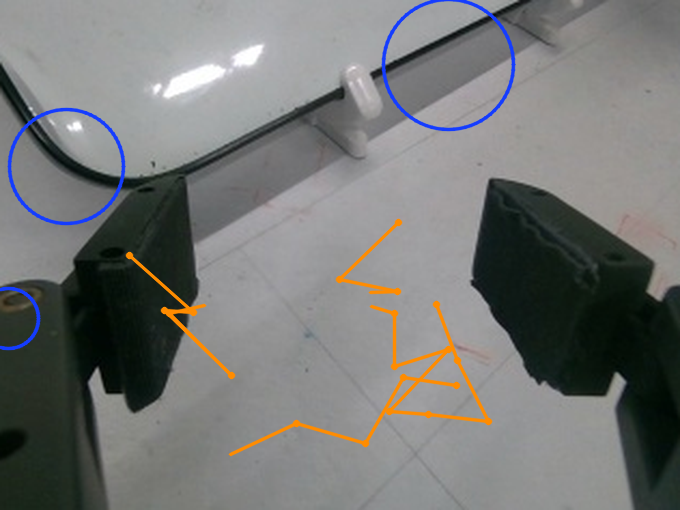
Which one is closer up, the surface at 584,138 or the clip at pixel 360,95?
the clip at pixel 360,95
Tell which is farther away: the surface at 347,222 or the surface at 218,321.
the surface at 347,222
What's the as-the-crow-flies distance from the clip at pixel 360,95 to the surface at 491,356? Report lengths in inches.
about 4.3 in
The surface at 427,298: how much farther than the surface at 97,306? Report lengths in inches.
about 3.9 in
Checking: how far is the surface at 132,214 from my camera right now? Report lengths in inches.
about 3.6 in
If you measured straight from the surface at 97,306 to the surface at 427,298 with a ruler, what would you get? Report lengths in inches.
about 4.8 in
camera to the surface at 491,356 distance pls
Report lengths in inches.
about 6.6 in
